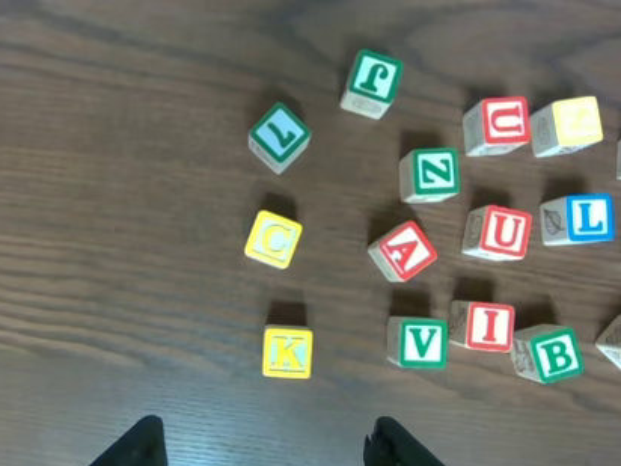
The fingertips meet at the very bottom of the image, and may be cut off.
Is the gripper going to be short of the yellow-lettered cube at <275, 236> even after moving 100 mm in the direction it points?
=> yes
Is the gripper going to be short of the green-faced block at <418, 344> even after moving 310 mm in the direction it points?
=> no
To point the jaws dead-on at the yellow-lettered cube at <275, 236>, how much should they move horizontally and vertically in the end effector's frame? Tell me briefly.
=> The gripper should go 8 mm right and 44 mm down.
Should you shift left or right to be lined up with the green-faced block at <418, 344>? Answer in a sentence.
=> Relative to my fingers, the green-faced block at <418, 344> is on my right.
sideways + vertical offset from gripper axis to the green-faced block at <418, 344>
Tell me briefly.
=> You'd move 99 mm right and 105 mm down.
